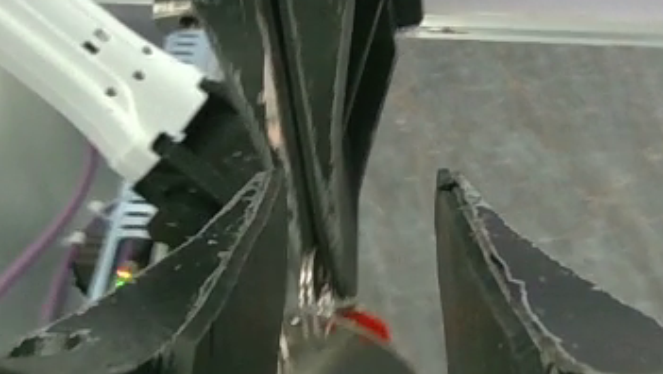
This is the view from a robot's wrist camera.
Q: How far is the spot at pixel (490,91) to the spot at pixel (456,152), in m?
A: ~0.071 m
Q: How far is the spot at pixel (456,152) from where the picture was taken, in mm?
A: ~631 mm
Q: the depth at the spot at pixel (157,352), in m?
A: ~0.075 m
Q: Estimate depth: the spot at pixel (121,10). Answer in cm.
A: ~73.1 cm
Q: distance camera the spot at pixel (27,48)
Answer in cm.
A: ~43.0 cm
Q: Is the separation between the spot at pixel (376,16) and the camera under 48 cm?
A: yep
